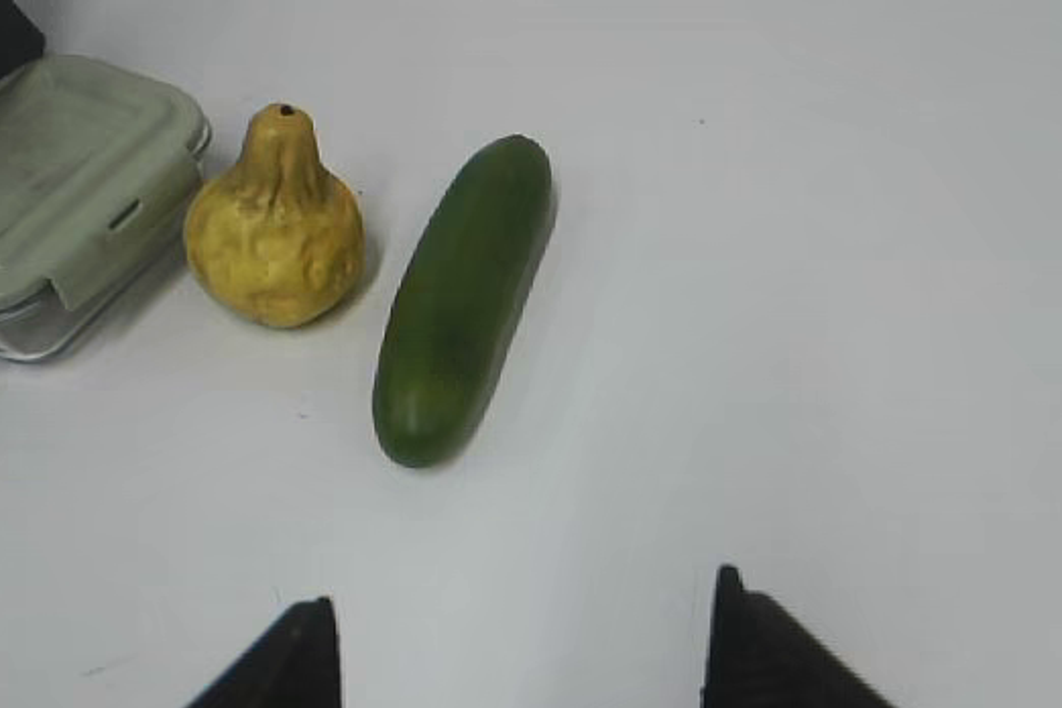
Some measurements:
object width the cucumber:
0.053 m
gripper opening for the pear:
0.071 m
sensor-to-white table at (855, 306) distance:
0.445 m
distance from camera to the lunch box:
0.399 m
